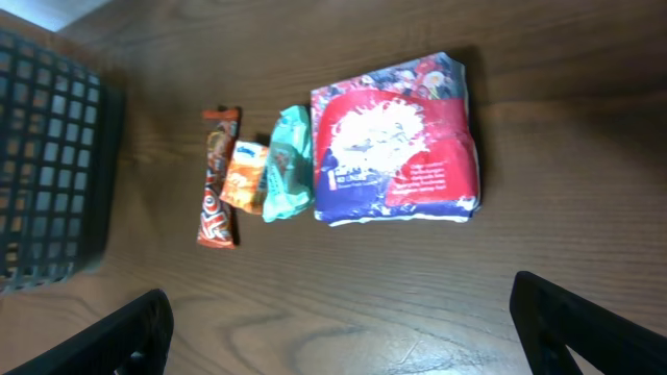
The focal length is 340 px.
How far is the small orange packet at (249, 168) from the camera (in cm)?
37.1
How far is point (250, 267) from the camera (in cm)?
38.8
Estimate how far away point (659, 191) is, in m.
0.220
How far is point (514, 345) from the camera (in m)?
0.248
